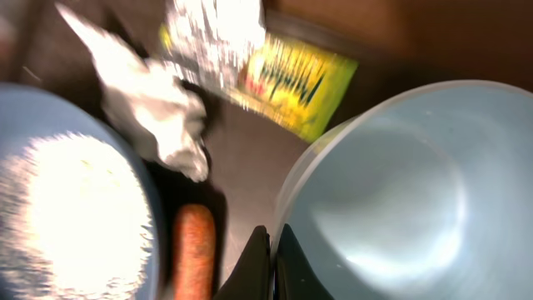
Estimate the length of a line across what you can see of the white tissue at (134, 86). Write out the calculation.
Physical size ≈ 5.4 cm
Opposite edges: (107, 117), (157, 61)
Size in the image = √((157 − 107)² + (117 − 61)²) = 75 px
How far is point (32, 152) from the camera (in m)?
0.211
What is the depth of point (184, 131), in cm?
16.4
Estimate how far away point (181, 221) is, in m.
0.174
